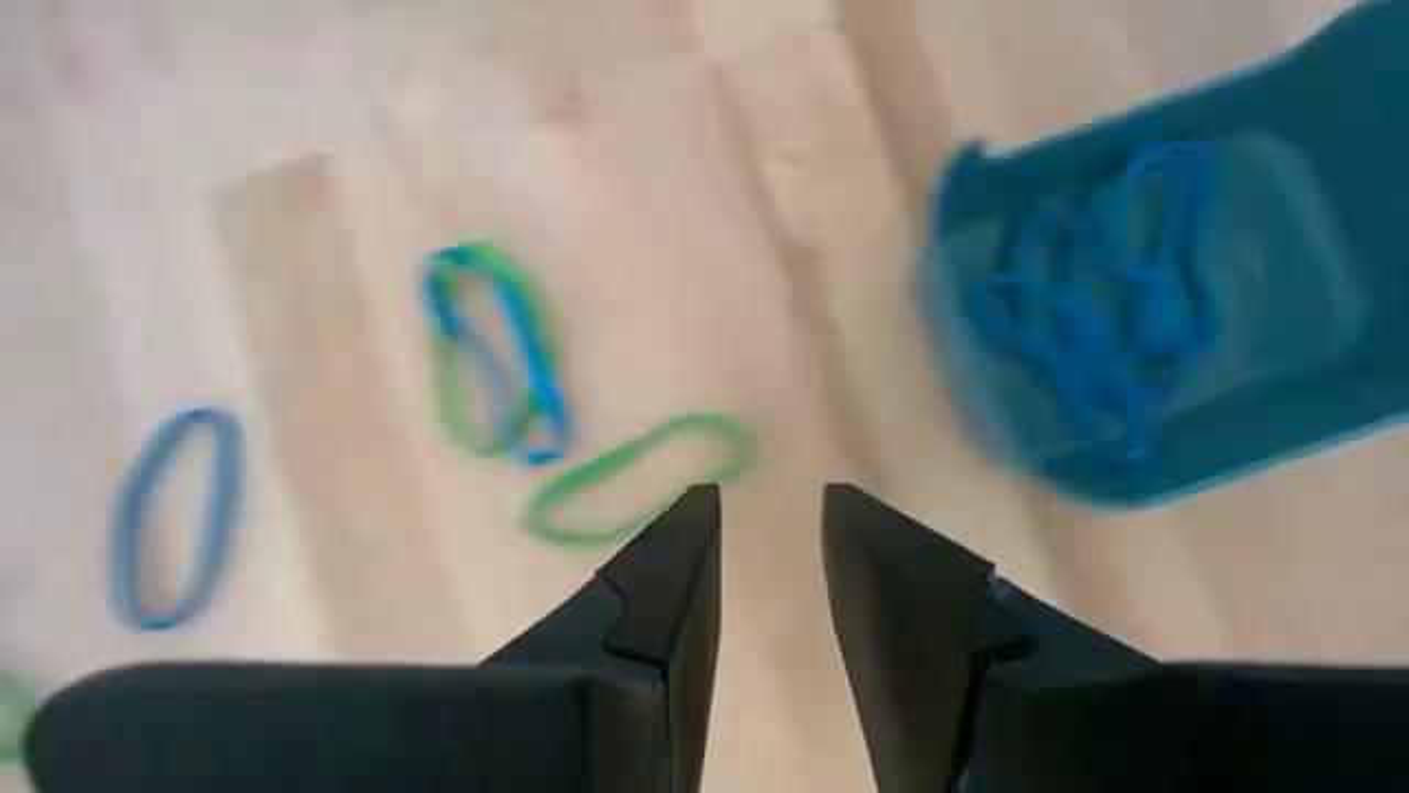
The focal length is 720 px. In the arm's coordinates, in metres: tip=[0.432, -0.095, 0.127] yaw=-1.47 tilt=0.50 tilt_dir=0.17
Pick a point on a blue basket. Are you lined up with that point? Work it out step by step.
Blue basket: pixel (1300, 382)
Where the gripper would land: (756, 517)
Offset right in the picture ≈ 0.168 m
Offset up in the picture ≈ 0.041 m
Picture right, in the arm's axes = (cos(yaw), sin(yaw)) = (cos(-1.47), sin(-1.47)) = (0.101, -0.995)
Picture up, in the arm's axes = (-sin(yaw), cos(yaw)) = (0.995, 0.101)
Move = offset right × picture right + offset up × picture up = 0.168 × (0.101, -0.995) + 0.041 × (0.995, 0.101) = (0.058, -0.163) m
Target = tip + move = (0.432, -0.095) + (0.058, -0.163) = (0.490, -0.258) m
Length of the move = √(0.058² + (-0.163)²) = 0.173 m
Lined up (within 0.02 m)? 0.173 ≥ 0.02, so no
